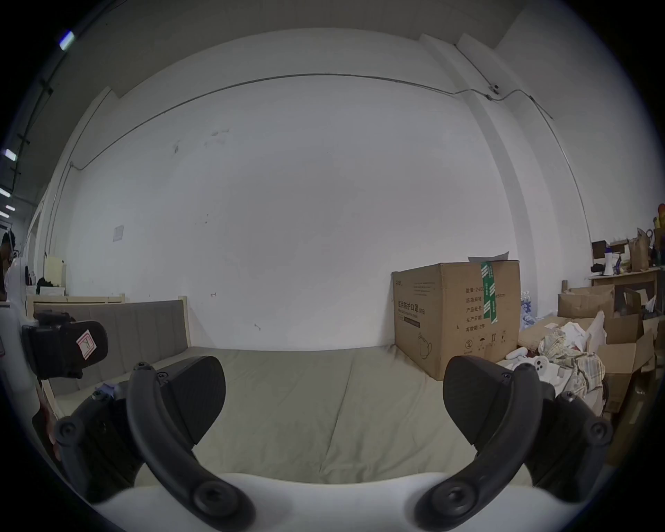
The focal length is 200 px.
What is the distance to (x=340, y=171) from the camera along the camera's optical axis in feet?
4.523

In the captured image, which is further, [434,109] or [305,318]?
[434,109]

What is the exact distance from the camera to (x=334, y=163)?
138.5 centimetres

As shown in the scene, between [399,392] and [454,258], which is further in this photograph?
[454,258]

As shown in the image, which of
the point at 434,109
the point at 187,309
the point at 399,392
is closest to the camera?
the point at 399,392

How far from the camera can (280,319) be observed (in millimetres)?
1248

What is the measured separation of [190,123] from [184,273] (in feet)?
5.426

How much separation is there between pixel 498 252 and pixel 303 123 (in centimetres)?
211.2

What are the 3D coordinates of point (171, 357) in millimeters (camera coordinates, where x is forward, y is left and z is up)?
(882, 1022, -582)

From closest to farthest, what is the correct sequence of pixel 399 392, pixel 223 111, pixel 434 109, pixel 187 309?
pixel 399 392, pixel 187 309, pixel 223 111, pixel 434 109

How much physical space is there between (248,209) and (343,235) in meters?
0.721

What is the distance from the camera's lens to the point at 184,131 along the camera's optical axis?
1.364 m

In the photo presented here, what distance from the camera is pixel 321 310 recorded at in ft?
4.165

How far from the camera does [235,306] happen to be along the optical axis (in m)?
1.239

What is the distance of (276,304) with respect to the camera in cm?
125.8

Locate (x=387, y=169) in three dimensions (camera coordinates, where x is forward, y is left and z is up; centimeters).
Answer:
(140.0, -43.9, 76.3)

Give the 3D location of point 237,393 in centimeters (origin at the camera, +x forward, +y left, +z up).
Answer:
(61.4, 37.6, -50.6)

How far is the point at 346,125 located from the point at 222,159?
1111 mm

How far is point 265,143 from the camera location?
4.524 ft

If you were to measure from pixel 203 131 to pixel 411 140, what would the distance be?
6.618 feet

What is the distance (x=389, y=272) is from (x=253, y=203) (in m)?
1.097

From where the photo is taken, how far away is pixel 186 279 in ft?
4.044

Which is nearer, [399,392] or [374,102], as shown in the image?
[399,392]
